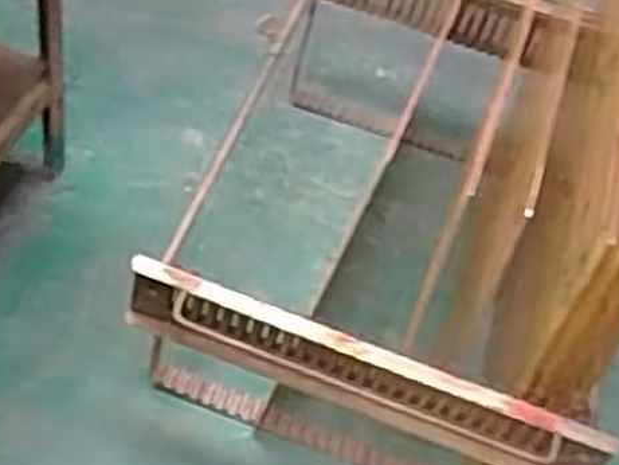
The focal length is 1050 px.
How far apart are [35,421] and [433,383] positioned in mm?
375

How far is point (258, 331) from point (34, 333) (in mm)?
276

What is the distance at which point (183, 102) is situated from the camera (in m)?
1.25

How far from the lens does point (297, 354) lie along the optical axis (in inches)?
34.36

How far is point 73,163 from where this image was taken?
116.1cm

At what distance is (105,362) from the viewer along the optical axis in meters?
1.02

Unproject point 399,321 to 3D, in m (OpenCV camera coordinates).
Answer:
(0.096, 0.095, 1.136)

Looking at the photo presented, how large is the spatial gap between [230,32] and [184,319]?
1.840ft

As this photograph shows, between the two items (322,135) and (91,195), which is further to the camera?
(322,135)

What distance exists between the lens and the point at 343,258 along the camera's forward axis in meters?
1.18

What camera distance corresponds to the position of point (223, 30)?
1.34 m

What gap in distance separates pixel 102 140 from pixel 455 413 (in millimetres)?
536

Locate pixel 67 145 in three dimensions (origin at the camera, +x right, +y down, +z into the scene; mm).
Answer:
(-274, -98, 1178)

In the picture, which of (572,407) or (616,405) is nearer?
(572,407)

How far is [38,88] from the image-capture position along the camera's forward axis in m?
1.04

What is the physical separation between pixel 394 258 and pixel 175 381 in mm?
293

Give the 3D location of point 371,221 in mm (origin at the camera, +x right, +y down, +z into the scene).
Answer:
(70, -13, 1201)

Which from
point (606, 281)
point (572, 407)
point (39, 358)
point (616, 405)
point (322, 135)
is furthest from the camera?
point (322, 135)

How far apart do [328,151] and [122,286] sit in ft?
1.05

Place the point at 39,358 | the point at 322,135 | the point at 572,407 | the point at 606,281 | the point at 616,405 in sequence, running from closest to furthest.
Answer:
the point at 606,281, the point at 572,407, the point at 39,358, the point at 616,405, the point at 322,135

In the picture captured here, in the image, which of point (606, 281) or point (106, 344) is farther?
point (106, 344)

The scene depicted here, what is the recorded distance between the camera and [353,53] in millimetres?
1345

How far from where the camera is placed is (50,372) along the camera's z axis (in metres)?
1.00
